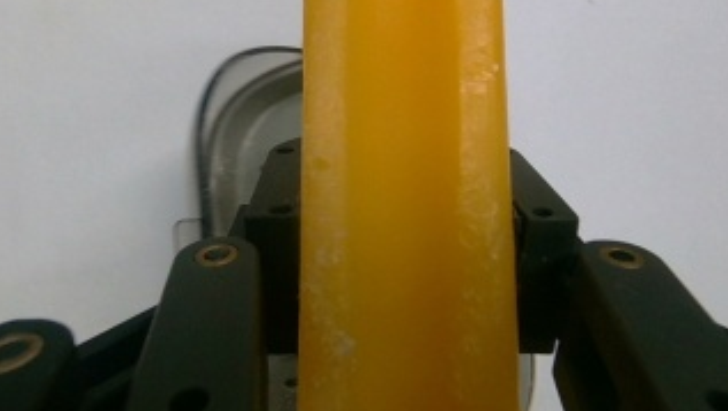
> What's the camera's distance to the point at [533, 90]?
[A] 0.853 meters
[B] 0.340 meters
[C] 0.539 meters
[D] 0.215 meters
D
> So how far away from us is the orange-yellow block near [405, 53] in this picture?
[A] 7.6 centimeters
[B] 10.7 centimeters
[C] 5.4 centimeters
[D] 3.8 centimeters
A
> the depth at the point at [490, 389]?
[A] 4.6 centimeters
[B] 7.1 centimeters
B
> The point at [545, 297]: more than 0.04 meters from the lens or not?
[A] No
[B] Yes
B
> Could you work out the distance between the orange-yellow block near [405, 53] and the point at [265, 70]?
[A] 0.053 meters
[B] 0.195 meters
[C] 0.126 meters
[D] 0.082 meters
D
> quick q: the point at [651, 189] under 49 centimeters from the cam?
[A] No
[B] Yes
B
